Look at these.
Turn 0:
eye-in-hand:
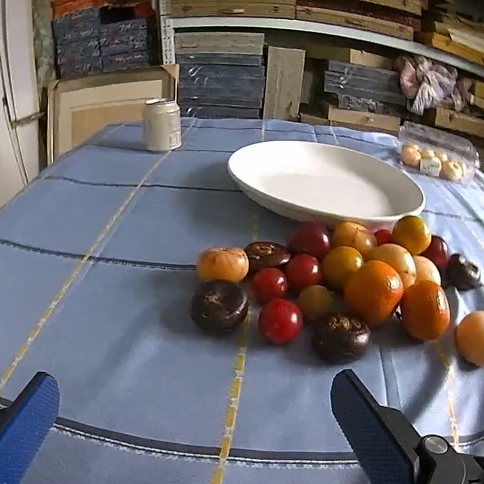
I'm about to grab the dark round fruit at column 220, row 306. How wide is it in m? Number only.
0.040
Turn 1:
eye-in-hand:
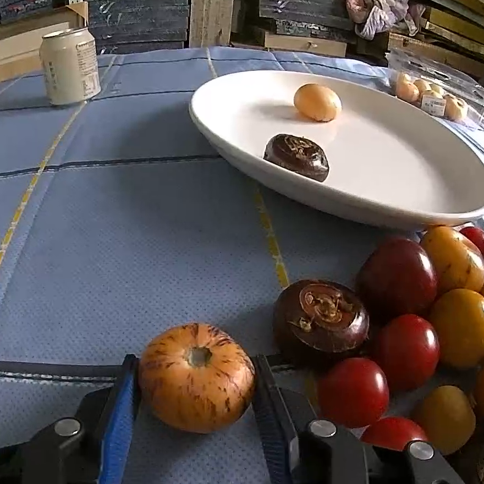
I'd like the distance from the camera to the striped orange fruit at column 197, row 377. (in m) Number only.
0.102
